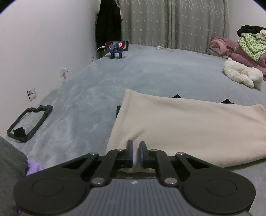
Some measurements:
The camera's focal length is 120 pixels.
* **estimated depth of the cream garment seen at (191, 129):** 18.6 centimeters.
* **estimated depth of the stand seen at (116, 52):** 74.7 centimeters.
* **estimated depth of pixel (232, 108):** 22.9 centimeters.
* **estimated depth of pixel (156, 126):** 18.8 centimeters.
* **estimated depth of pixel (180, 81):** 39.9 centimeters.
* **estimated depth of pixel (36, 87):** 84.1 centimeters.
